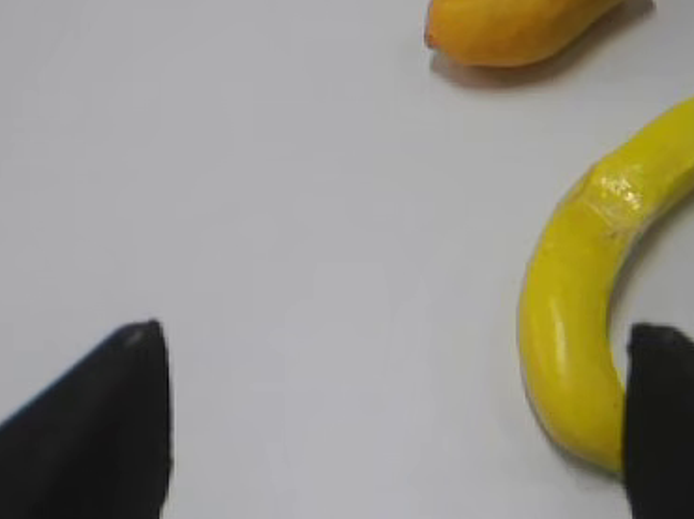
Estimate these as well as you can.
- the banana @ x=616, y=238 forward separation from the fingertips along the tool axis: 21.0 centimeters
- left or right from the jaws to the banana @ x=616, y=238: Right
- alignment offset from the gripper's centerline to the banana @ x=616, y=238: Right: 8.5 centimeters, down: 8.0 centimeters
